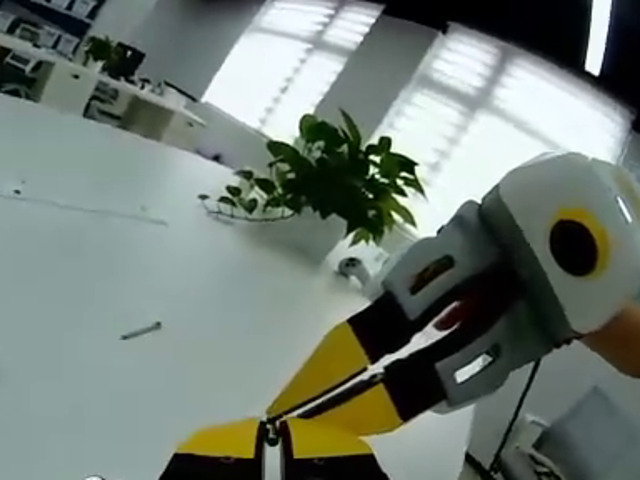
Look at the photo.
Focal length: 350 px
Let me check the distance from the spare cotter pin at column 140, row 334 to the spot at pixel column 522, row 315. ~12 inches
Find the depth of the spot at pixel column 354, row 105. ~111 inches
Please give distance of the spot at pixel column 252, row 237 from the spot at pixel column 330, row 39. ~125 inches
